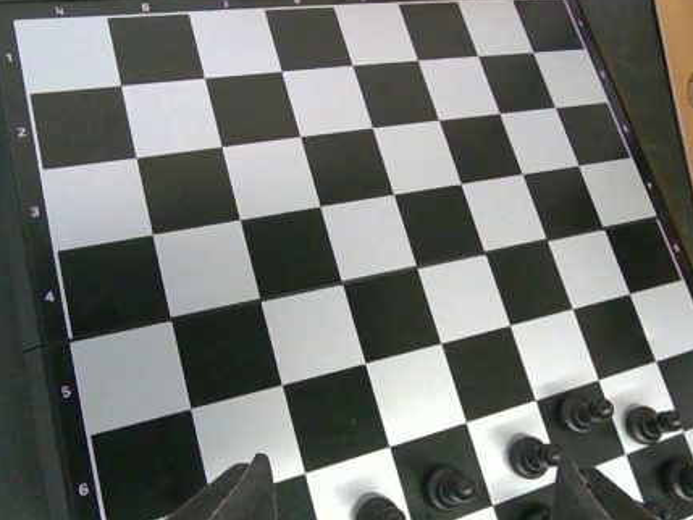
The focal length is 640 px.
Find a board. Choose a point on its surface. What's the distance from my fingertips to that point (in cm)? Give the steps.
Where the fingertips would meet: pixel (417, 499), depth ~ 9.6 cm
Board: pixel (333, 231), depth ~ 24.9 cm
Ahead = object depth - fingertip depth = 24.9 - 9.6 = 15.3 cm
Right of the fingertips ~ -3.2 cm
Down from the fingertips ~ -5.2 cm
Total distance = sqrt(ahead**2 + right**2 + down**2) = sqrt(15.3**2 + (-3.2)**2 + (-5.2)**2) = 16.5 cm
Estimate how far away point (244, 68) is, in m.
0.260
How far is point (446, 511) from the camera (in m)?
0.224
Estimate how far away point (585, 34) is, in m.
0.327
